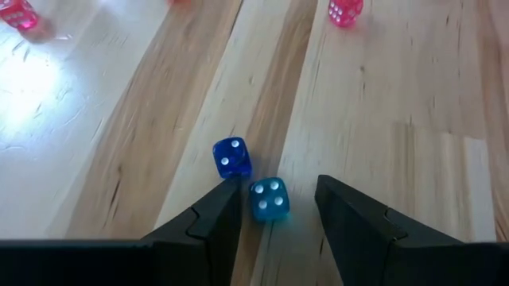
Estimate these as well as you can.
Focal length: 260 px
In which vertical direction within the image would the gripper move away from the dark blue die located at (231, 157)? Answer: down
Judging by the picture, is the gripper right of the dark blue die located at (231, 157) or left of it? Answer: right
